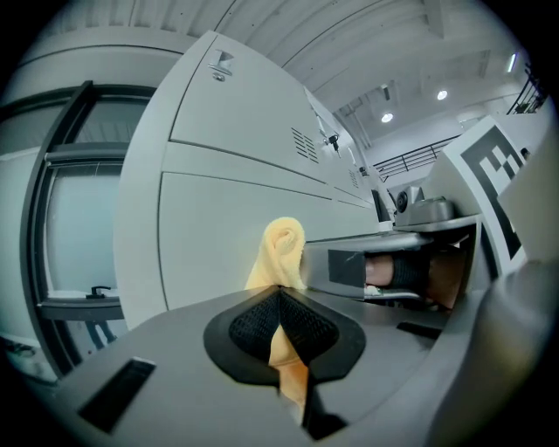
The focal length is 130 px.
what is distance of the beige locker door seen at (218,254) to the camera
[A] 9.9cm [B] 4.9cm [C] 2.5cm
A
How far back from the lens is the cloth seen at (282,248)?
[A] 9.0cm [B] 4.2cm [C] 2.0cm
A
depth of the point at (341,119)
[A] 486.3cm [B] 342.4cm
B
